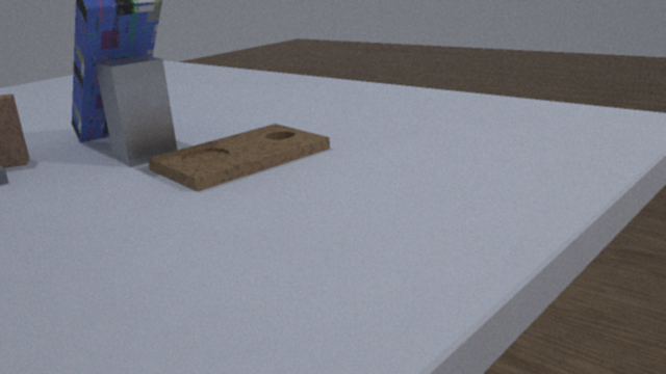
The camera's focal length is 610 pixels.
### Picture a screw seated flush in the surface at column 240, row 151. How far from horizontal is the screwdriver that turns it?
~90 degrees.

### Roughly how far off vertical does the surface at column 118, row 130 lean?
~1 degree.

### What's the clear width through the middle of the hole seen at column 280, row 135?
~2.5cm.

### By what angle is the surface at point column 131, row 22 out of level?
~49 degrees.

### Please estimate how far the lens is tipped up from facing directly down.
~69 degrees.

